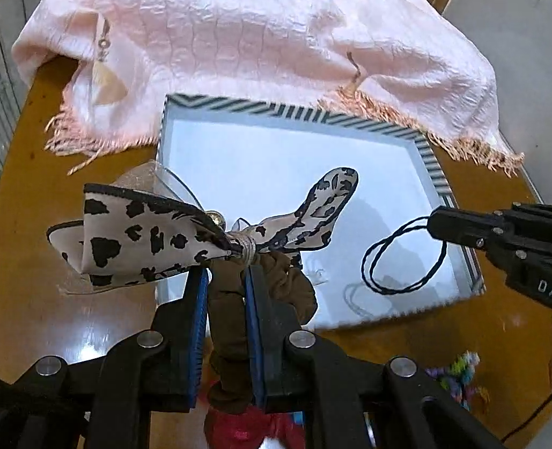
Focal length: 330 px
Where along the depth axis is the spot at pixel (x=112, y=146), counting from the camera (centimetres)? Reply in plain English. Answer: The spot at pixel (x=112, y=146) lies at roughly 28.5 centimetres from the camera.
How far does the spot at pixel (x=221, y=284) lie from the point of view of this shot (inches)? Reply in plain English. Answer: From the lens, the spot at pixel (x=221, y=284) is about 5.1 inches away.
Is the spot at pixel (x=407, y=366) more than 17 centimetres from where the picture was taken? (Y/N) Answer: N
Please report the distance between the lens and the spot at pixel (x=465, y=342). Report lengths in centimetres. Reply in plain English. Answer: The depth of the spot at pixel (x=465, y=342) is 31.0 centimetres.
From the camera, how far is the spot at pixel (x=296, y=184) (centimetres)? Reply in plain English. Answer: The depth of the spot at pixel (x=296, y=184) is 33.2 centimetres.
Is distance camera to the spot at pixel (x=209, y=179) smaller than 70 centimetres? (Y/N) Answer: Y
